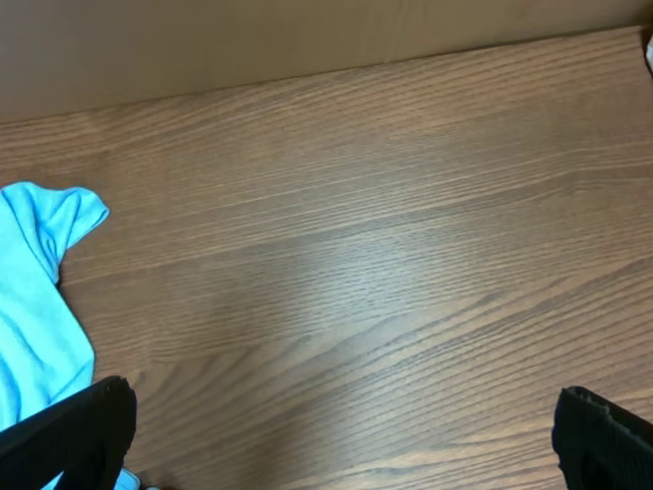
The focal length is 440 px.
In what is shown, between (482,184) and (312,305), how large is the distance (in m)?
0.21

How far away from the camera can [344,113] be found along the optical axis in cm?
44.9

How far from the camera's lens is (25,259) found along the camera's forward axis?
38.0 cm

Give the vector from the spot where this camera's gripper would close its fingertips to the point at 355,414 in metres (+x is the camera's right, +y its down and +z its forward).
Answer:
(0.023, 0.117, 0.297)

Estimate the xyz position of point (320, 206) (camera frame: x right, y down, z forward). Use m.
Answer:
(-0.005, -0.037, 0.429)

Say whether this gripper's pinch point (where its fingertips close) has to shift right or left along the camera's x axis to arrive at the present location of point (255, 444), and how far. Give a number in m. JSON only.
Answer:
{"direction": "left", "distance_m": 0.065}

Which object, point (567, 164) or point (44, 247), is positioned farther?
point (567, 164)

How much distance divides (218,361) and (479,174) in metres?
0.31

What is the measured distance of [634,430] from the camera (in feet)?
0.23

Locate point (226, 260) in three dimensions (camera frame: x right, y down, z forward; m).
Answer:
(-0.092, 0.015, 0.415)

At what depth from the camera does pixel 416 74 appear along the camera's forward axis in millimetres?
460

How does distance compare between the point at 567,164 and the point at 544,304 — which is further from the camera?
the point at 567,164

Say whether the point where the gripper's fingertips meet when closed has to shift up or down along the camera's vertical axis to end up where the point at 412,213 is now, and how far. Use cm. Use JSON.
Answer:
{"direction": "up", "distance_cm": 6.5}

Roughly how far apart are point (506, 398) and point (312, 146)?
30.2 centimetres

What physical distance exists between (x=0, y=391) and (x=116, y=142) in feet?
0.77

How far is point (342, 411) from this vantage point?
39.2cm

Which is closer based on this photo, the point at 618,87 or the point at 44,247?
the point at 44,247

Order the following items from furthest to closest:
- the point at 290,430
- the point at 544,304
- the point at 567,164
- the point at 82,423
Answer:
the point at 567,164, the point at 544,304, the point at 290,430, the point at 82,423

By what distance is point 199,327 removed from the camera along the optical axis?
40.3 cm

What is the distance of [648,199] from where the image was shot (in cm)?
44.1

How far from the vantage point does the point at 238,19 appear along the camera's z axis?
0.35 meters

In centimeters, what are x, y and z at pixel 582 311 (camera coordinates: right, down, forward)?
(25.0, 6.4, 41.6)

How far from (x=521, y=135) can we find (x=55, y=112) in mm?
463

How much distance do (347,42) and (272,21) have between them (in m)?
0.08

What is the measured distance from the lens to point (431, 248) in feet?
1.39

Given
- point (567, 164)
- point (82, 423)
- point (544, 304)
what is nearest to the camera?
point (82, 423)

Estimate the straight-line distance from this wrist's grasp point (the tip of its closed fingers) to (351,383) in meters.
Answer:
0.32
